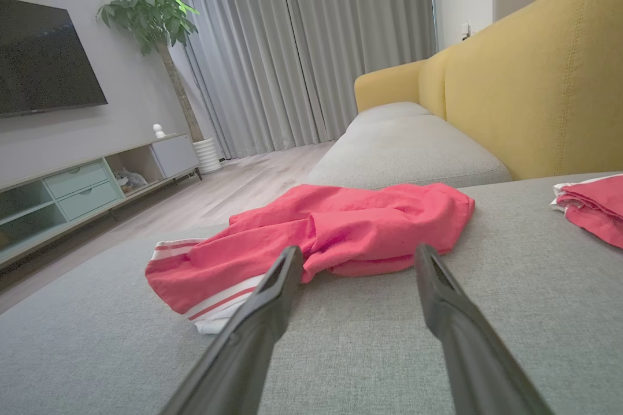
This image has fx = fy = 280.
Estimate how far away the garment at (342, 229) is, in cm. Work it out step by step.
Physical span ~ 33.9 cm
Opposite edges: (145, 276), (471, 199)
Apparent span = sqrt((471 - 145)**2 + (276 - 199)**2) = 335 px
Distance = focal length * physical span / apparent span = 280 * 33.9 / 335 = 28.3 cm
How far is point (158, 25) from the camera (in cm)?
267.9
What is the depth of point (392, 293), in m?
0.258
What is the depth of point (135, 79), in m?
2.695
